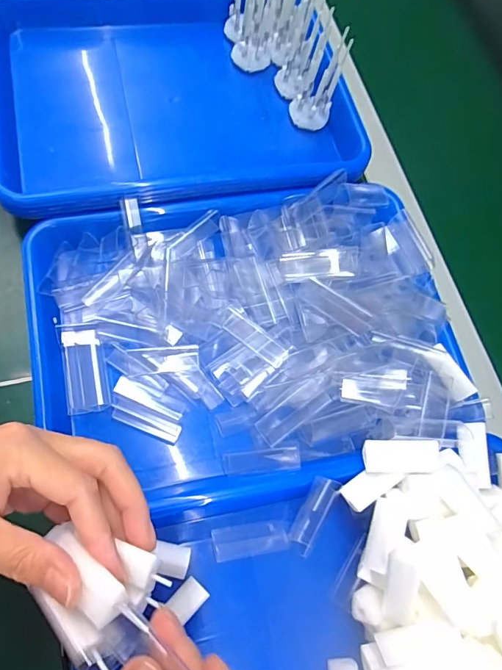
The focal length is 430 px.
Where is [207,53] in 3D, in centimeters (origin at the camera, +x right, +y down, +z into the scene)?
(-4.9, -29.0, 48.1)

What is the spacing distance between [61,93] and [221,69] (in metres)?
0.17

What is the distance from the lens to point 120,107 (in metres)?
0.42

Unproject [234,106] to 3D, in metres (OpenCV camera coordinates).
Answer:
(-0.020, -0.224, 0.455)

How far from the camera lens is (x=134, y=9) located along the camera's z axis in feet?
1.53

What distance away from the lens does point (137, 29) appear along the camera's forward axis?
0.47m

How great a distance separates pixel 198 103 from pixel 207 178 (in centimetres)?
11.7

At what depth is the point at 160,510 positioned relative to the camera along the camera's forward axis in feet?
0.88

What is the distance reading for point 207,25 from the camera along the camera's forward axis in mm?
490

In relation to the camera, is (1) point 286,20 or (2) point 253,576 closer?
(2) point 253,576

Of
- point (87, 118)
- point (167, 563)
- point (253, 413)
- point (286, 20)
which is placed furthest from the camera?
point (286, 20)

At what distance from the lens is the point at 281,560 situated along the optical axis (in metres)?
0.29

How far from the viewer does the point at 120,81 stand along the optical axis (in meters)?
0.44

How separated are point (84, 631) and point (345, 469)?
0.20 meters

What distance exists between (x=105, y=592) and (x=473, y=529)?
0.23 meters

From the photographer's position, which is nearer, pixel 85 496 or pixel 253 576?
pixel 85 496

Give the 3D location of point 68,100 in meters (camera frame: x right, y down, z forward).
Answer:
(-0.175, -0.220, 0.418)

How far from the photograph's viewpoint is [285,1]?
1.496ft

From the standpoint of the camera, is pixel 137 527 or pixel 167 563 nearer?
pixel 137 527

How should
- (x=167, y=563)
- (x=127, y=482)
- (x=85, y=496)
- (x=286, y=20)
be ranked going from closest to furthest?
1. (x=85, y=496)
2. (x=127, y=482)
3. (x=167, y=563)
4. (x=286, y=20)

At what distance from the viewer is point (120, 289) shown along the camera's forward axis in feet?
1.11

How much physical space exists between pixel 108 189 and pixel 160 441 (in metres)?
0.21

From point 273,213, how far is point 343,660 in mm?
342
